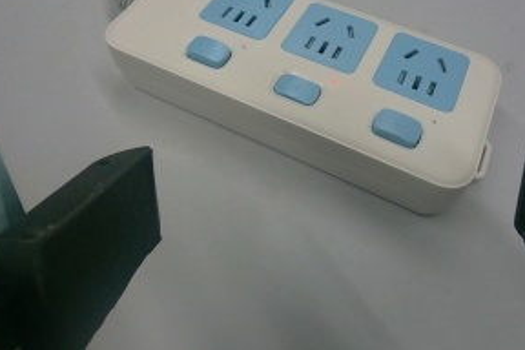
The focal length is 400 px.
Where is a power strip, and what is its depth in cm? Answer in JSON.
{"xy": [308, 75], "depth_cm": 16.2}
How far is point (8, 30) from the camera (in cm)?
21.1
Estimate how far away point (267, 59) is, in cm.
16.6
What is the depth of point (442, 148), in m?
0.146
